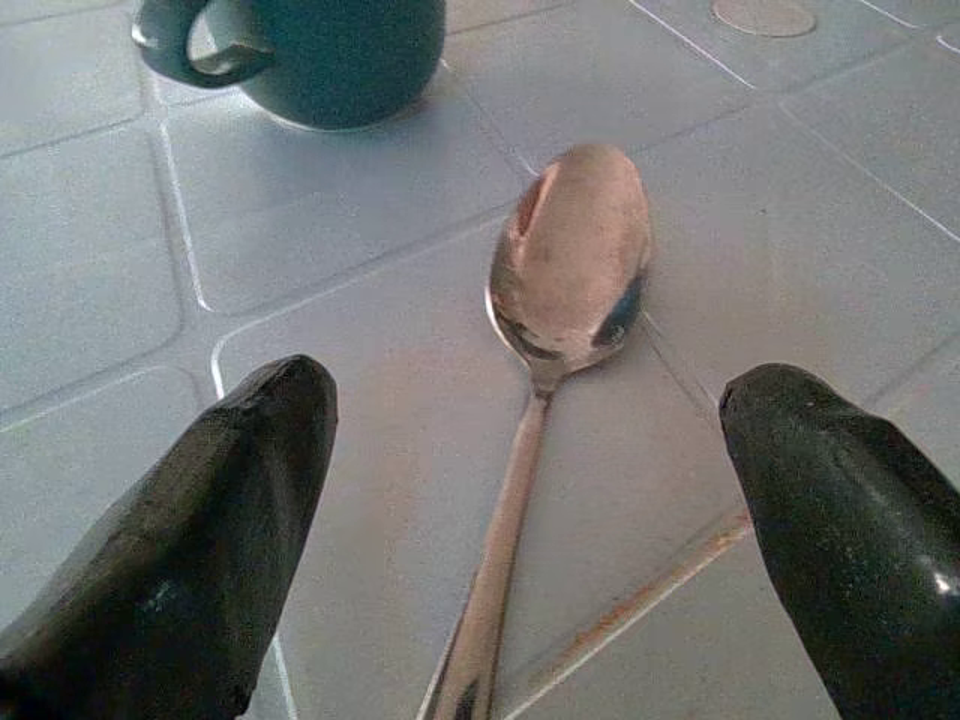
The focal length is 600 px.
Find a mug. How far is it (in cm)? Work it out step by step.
Pixel: (324, 63)
Edge pixels: (147, 64), (437, 64)
Size in pixels = 437 - 147 = 290 px
True size ≈ 8.1 cm
Depth = focal length × true size / size in pixels = 600 × 8.1 / 290 = 16.8 cm
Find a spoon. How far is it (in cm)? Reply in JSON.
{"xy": [575, 246], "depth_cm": 15.7}
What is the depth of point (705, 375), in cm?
14.1
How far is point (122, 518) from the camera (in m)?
0.061
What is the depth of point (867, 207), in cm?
18.7
